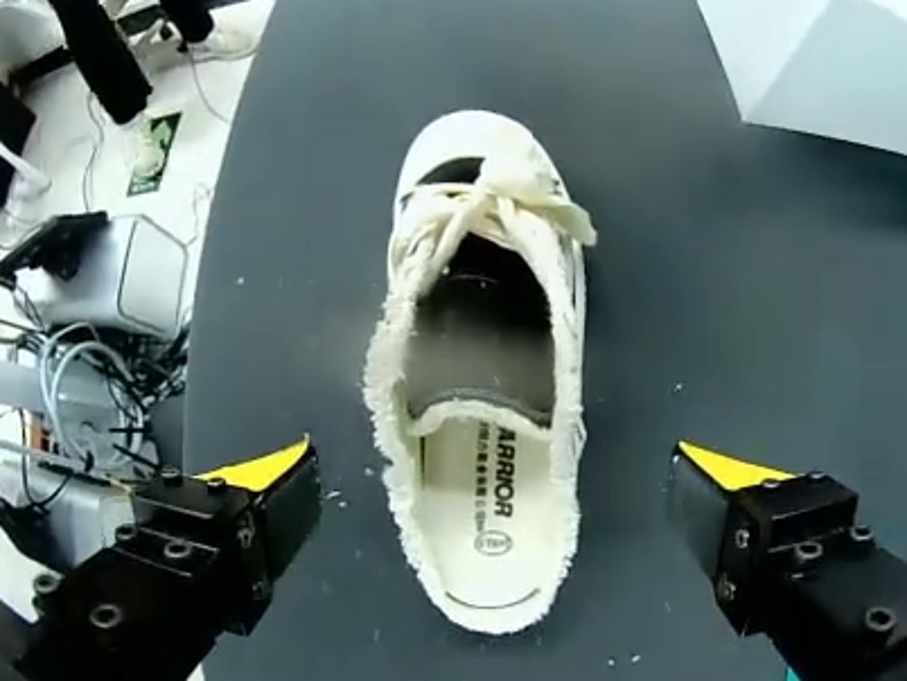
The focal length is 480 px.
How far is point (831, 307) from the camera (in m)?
0.269
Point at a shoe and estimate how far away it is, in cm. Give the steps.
Pixel: (474, 359)
Opposite edges: (367, 365), (581, 377)
Span in the image = √((581 − 367)² + (377 − 365)²) = 214 px
Physical span ≈ 7.6 cm
Depth = focal length × physical span / span in the image = 480 × 7.6 / 214 = 17.0 cm
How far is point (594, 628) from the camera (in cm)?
21.0
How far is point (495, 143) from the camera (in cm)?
22.7
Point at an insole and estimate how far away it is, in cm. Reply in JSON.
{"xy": [488, 517], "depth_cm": 20.4}
